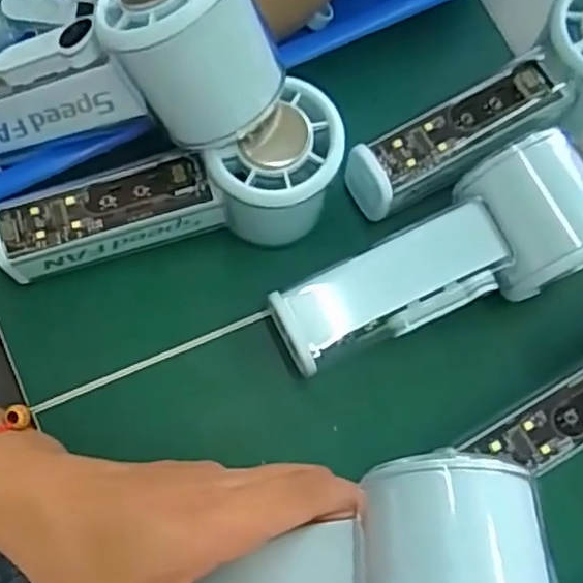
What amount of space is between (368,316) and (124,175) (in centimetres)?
12.2

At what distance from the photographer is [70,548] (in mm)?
225

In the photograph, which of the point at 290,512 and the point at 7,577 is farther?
the point at 7,577

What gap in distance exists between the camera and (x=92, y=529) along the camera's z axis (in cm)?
22.5

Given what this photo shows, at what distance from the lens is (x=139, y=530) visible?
0.224 meters

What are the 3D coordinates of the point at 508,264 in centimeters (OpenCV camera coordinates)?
(9.1, -1.1, 30.8)

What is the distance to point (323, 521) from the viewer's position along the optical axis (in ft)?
0.772

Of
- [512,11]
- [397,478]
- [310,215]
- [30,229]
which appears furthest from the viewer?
[512,11]

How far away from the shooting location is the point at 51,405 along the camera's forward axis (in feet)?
0.991

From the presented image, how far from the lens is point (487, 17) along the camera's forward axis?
1.234 ft

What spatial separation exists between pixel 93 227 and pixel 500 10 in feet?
0.778

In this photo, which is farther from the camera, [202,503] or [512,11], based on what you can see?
[512,11]

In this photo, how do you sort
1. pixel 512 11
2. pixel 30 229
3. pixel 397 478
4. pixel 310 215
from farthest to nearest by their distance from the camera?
1. pixel 512 11
2. pixel 310 215
3. pixel 30 229
4. pixel 397 478

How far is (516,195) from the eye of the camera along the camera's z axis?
0.308 meters

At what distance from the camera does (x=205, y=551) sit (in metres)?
0.224

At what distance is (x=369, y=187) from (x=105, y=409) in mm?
157

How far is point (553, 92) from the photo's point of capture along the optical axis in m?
0.327

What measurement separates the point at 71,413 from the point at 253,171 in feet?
0.448

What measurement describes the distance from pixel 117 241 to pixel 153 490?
0.118m

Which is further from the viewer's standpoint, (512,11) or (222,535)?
(512,11)

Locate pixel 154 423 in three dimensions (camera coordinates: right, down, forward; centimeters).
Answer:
(-6.4, 6.2, 31.7)

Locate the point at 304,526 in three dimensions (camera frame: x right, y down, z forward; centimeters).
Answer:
(0.4, 8.2, 23.6)
